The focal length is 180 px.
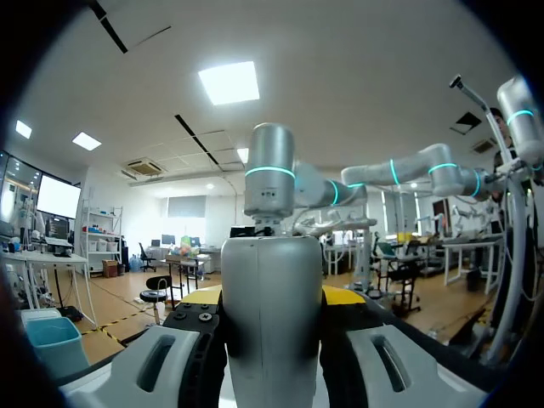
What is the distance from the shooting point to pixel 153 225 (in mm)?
4781

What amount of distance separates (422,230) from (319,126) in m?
4.189

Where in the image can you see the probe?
[272, 332]

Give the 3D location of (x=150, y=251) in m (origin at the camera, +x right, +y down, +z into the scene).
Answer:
(-3.803, 1.238, 4.400)

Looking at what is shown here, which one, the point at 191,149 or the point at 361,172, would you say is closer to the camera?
the point at 361,172

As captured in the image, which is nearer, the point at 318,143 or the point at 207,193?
the point at 318,143

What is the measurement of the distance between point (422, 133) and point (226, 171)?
4.216m

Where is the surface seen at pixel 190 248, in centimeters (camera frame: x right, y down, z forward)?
(-111.4, 49.9, 212.7)

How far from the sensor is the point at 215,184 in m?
4.582

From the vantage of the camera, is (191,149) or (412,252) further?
(191,149)

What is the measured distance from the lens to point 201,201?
16.390 ft

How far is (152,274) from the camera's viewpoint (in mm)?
3629

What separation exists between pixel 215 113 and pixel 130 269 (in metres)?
4.598

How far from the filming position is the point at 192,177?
13.258 ft

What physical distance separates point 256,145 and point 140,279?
4.417 m

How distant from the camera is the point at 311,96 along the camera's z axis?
1.845 m

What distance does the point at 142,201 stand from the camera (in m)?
4.396

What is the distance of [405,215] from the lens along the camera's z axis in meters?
3.942
